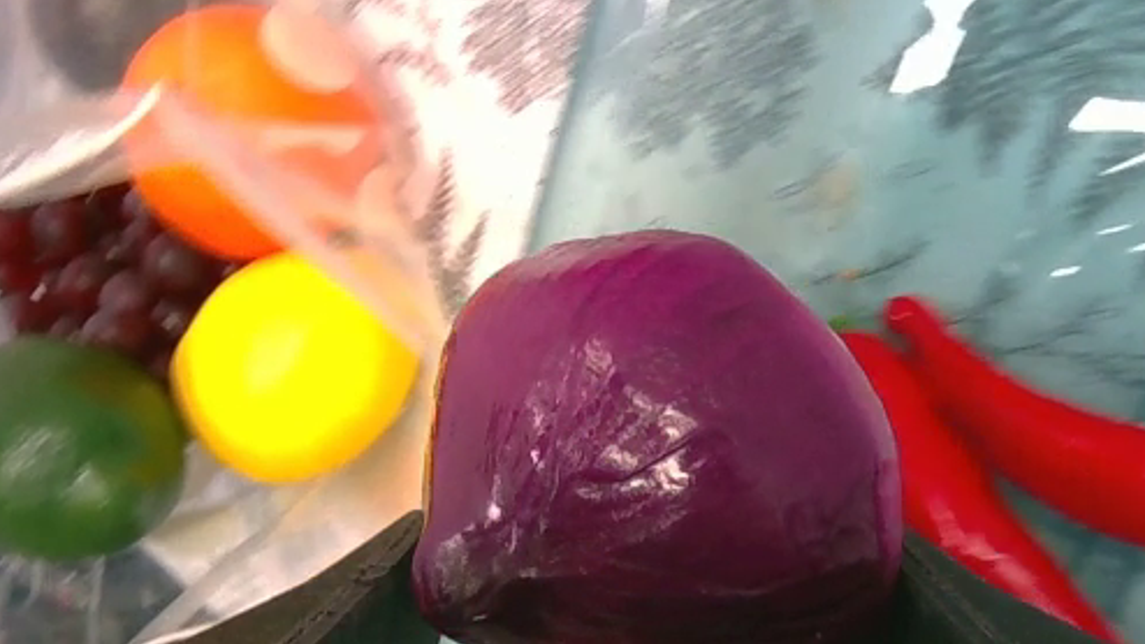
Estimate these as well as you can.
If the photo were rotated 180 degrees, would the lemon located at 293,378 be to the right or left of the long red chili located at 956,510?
right
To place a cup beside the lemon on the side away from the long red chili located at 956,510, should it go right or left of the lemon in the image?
left
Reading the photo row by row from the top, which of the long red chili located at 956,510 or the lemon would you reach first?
the lemon
